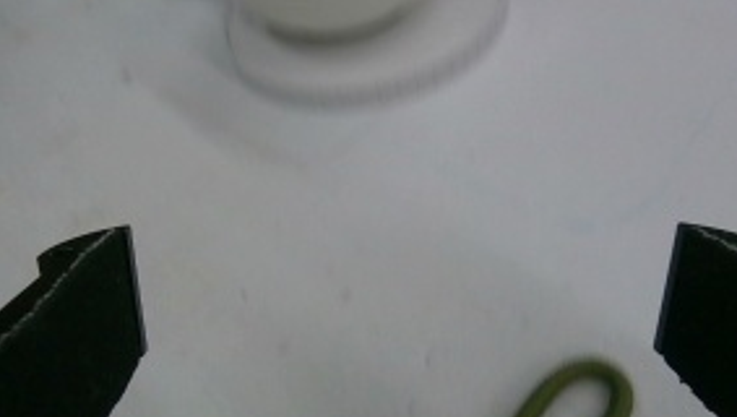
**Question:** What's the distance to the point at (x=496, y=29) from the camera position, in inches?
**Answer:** Maybe 12.1 in.

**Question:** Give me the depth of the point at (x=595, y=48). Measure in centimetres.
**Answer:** It's roughly 29.6 cm from the lens.

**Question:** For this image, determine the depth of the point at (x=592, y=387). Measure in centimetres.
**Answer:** It's roughly 19.1 cm from the lens.

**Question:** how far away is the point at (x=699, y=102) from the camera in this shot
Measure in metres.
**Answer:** Looks like 0.263 m.

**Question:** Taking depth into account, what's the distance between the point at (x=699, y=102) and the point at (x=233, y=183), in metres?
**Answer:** Best guess: 0.218 m.

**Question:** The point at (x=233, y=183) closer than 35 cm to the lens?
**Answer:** yes

